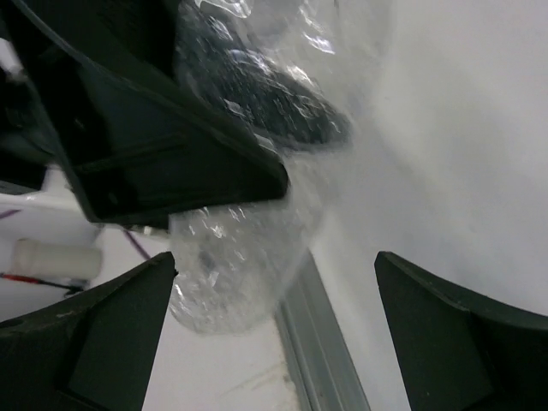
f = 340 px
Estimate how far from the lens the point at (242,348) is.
about 0.442 meters
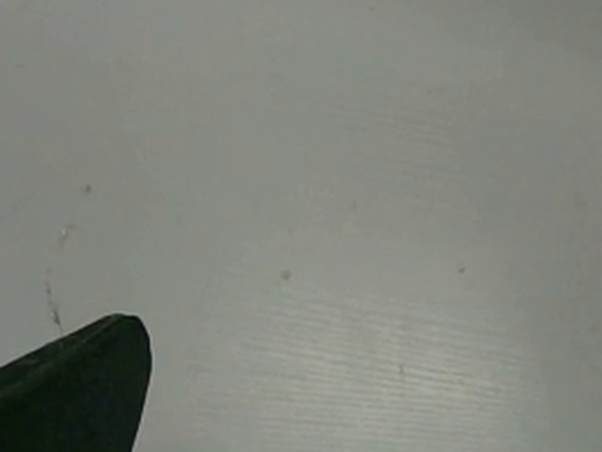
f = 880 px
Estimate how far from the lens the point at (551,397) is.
about 0.407 meters
